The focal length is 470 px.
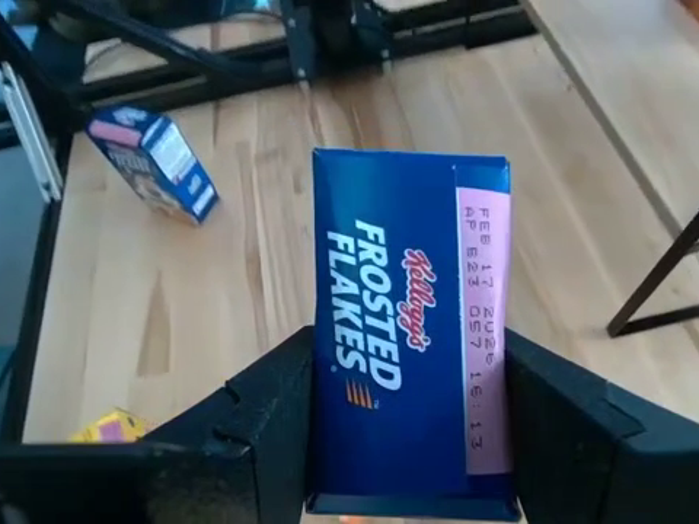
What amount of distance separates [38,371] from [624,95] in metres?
0.560

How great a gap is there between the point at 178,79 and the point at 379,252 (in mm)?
633

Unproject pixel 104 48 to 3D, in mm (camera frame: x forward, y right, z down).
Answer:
(697, -357, -311)

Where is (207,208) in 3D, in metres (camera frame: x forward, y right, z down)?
(0.518, -0.153, -0.057)

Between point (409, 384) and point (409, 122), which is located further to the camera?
point (409, 122)

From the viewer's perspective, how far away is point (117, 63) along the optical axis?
26.46 inches

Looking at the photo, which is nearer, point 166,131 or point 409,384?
point 409,384

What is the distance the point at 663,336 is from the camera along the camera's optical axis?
1.287 feet

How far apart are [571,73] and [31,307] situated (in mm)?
556

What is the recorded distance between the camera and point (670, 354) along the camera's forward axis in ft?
1.260

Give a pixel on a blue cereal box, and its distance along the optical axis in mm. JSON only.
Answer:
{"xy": [408, 320], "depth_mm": 89}

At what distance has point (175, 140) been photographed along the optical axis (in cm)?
44.1

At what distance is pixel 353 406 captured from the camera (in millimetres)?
86

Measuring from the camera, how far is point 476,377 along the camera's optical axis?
0.087 m

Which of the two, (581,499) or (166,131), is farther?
(166,131)

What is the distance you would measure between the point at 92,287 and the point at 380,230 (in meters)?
0.491

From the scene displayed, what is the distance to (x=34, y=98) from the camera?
573mm

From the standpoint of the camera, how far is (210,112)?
0.612m
